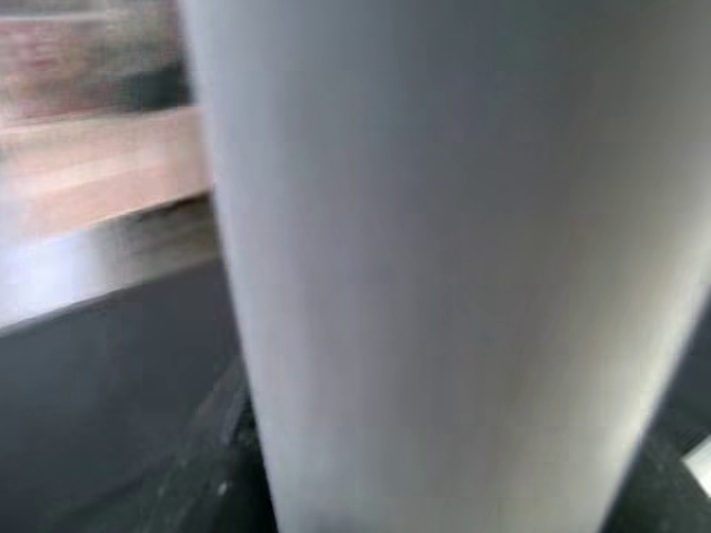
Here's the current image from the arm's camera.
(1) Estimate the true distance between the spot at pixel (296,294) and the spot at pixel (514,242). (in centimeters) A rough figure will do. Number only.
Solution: 3
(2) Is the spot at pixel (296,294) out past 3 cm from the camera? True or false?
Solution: true
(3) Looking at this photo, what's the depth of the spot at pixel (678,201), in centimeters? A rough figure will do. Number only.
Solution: 5
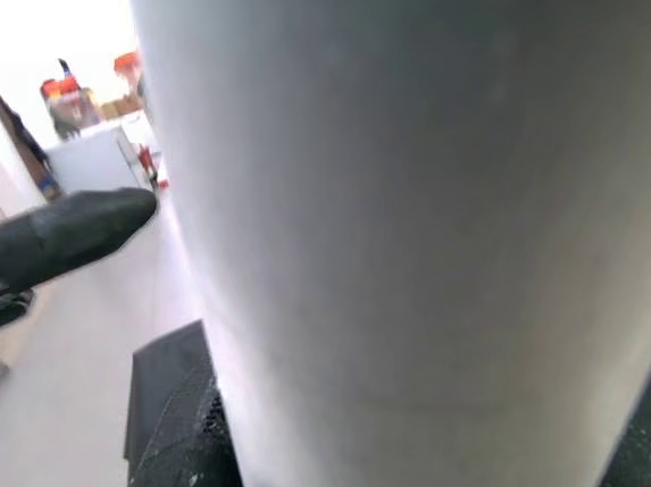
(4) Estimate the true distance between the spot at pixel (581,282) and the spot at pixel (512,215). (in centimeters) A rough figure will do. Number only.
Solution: 1
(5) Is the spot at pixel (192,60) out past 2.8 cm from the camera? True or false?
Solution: true
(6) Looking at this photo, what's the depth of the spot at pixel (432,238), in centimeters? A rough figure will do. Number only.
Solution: 4
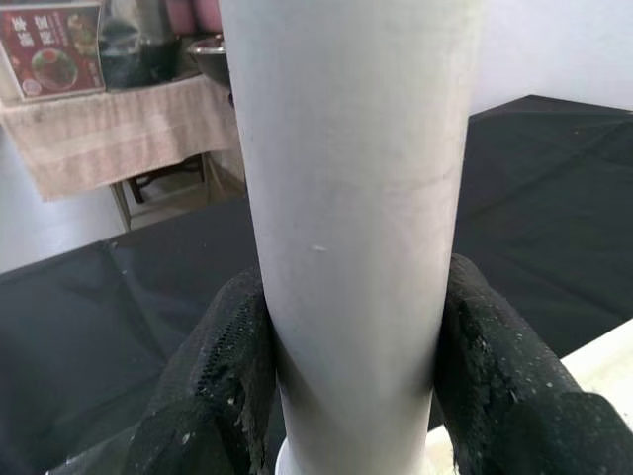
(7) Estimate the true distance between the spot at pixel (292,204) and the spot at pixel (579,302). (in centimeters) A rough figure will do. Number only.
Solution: 32
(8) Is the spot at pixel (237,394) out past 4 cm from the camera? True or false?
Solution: true
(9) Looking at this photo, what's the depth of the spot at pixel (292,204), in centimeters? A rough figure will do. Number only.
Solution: 6
